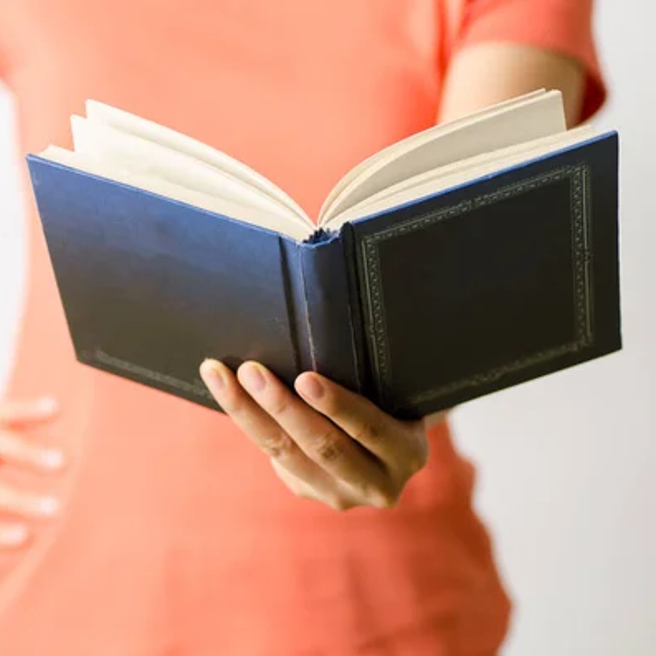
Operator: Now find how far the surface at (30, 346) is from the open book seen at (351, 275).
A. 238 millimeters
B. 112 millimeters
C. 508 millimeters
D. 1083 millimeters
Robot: A
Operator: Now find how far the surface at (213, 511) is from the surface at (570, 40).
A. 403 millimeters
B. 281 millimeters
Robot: B
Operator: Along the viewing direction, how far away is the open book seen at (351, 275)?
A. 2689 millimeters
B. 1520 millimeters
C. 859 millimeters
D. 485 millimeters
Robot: C
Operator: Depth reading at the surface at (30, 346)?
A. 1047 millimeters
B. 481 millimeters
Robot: A
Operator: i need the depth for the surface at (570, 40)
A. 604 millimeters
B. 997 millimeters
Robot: B
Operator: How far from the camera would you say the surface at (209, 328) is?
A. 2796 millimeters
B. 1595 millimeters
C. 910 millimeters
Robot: C
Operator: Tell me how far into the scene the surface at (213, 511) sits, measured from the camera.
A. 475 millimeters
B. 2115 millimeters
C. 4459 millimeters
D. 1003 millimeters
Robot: D
